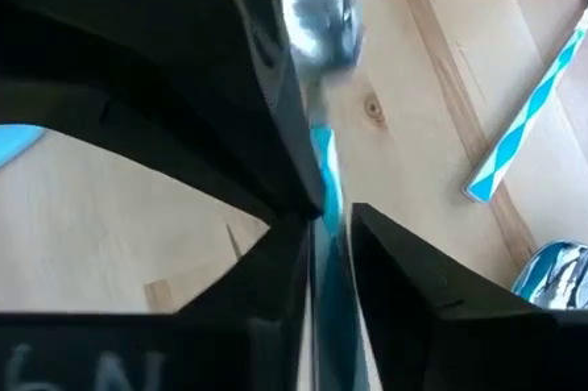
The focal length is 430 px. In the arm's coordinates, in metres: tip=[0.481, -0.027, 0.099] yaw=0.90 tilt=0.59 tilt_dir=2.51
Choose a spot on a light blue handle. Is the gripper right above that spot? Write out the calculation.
Light blue handle: at (327, 188)
Where the gripper would land: (325, 238)
Error right in the picture ≈ -0.002 m
Error up in the picture ≈ 0.010 m
Picture right, in the arm's axes = (cos(yaw), sin(yaw)) = (cos(0.90), sin(0.90)) = (0.622, 0.783)
Picture up, in the arm's axes = (-sin(yaw), cos(yaw)) = (-0.783, 0.622)
Move = error right × picture right + error up × picture up = -0.002 × (0.622, 0.783) + 0.010 × (-0.783, 0.622) = (-0.009, 0.005) m
Goal = tip + move = (0.481, -0.027) + (-0.009, 0.005) = (0.472, -0.022) m
Length of the move = √((-0.009)² + 0.005²) = 0.010 m
Lined up (within 0.02 m)? 0.010 < 0.02, so yes
